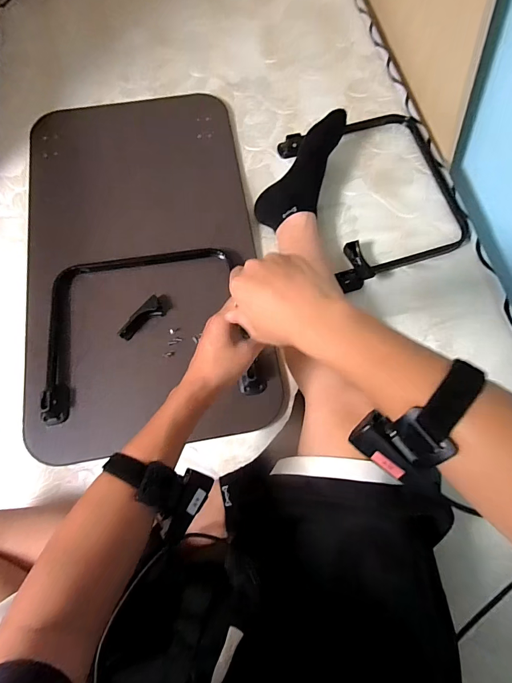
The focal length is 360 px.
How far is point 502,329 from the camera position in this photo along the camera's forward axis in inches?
21.82

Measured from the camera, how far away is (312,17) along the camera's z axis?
2.637ft

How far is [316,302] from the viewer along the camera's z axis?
0.272m

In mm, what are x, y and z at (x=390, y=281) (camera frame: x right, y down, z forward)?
(227, -101, 601)

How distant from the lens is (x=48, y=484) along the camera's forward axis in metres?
0.523

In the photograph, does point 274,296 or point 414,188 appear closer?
point 274,296

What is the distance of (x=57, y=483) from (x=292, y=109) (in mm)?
802

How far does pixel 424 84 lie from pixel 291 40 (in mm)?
311

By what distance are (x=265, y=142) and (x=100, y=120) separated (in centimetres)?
34.2

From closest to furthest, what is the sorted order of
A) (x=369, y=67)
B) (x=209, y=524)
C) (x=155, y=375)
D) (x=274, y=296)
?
(x=274, y=296) < (x=209, y=524) < (x=155, y=375) < (x=369, y=67)

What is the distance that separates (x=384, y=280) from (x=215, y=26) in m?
0.752

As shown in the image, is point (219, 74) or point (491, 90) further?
point (219, 74)

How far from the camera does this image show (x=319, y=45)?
0.774 meters

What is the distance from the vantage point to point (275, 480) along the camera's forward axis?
45.3 centimetres

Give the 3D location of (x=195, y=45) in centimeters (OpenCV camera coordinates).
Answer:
(-14.1, -68.8, 82.8)

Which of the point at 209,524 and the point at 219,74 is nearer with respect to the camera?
the point at 209,524

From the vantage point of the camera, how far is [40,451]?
1.699ft

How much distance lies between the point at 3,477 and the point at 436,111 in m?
0.996

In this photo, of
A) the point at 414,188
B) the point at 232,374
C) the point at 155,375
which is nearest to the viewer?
the point at 232,374

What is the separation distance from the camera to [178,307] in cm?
59.0

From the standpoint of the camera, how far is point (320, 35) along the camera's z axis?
0.781 meters

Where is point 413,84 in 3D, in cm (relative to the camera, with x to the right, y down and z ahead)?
(33.6, -54.9, 75.9)

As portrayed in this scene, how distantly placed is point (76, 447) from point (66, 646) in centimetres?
30.9
